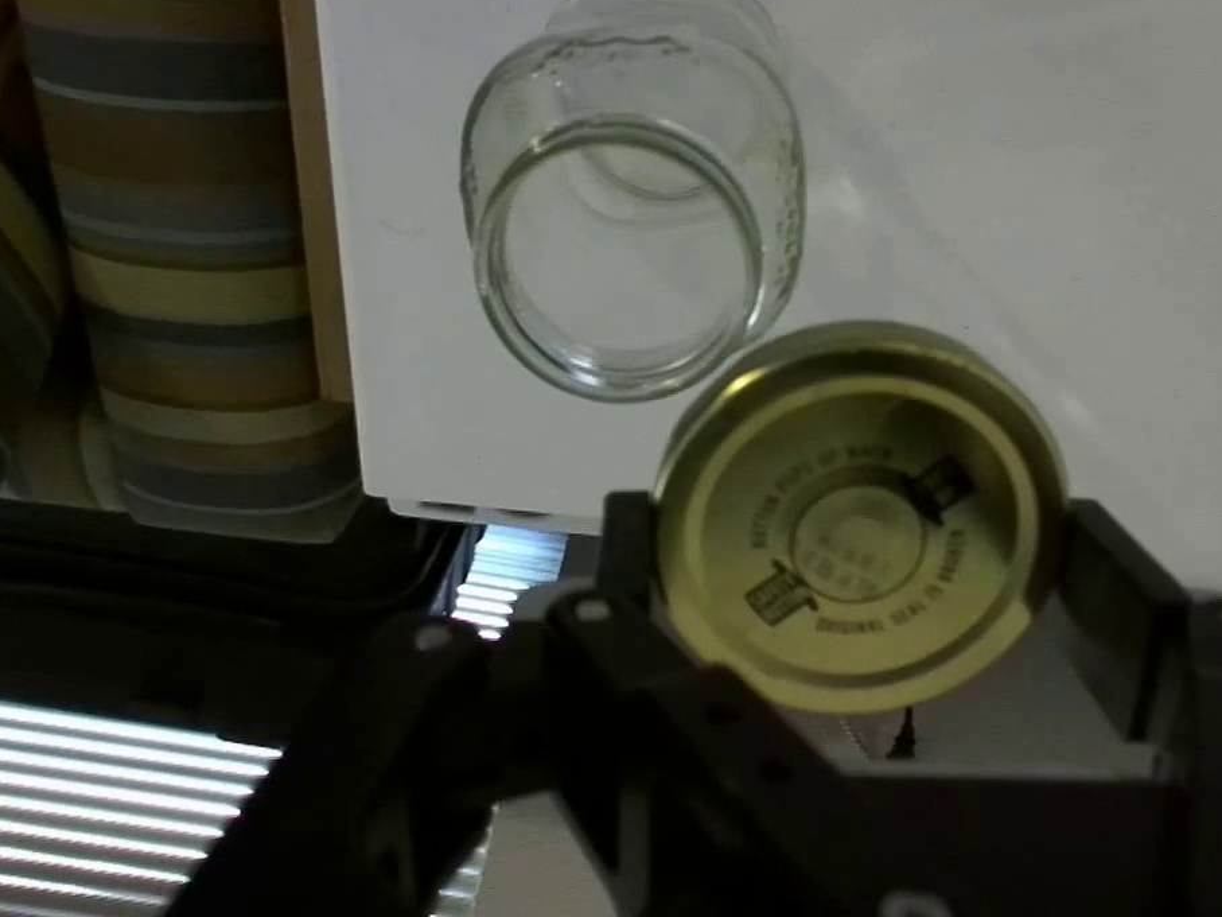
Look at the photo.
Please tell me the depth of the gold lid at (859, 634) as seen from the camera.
15.8 cm.
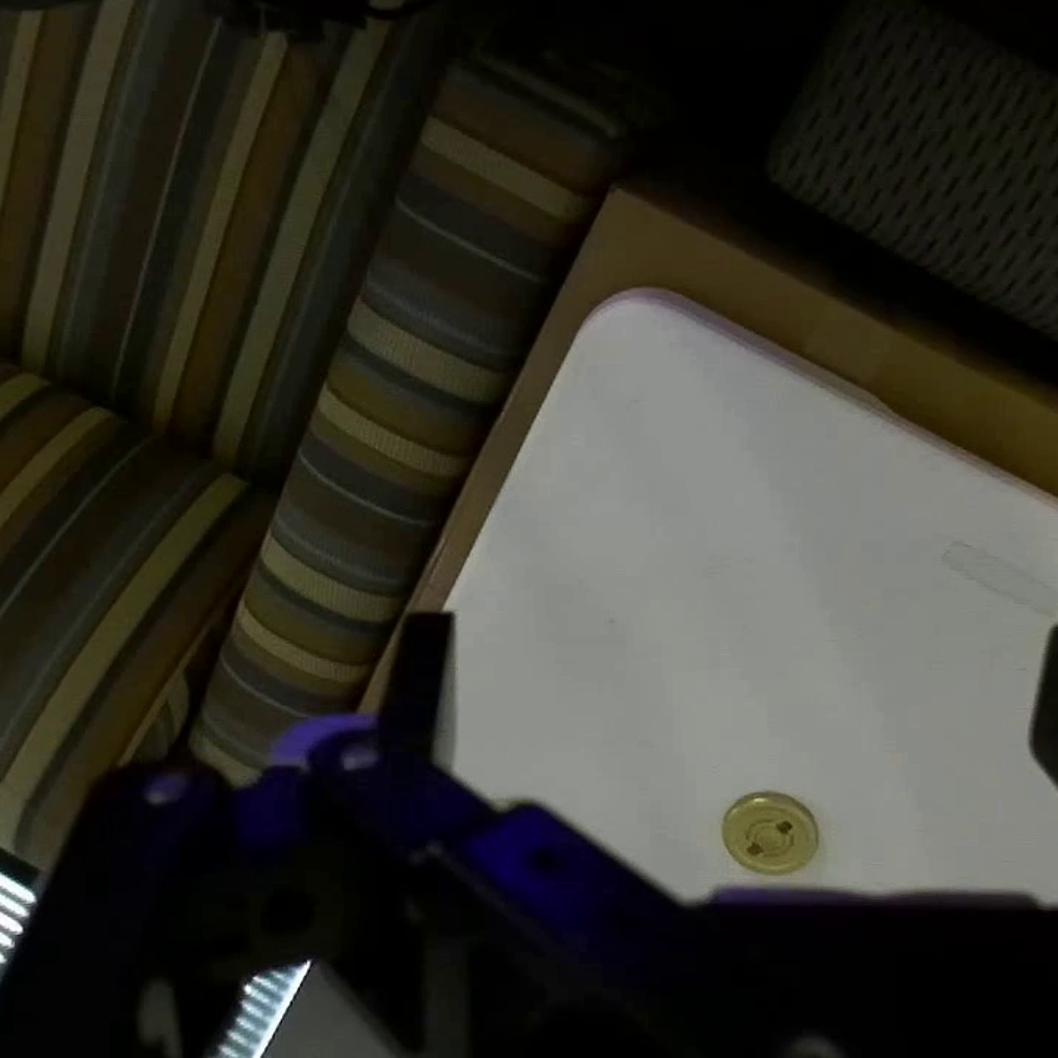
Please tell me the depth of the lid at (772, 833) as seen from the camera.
77.5 cm.
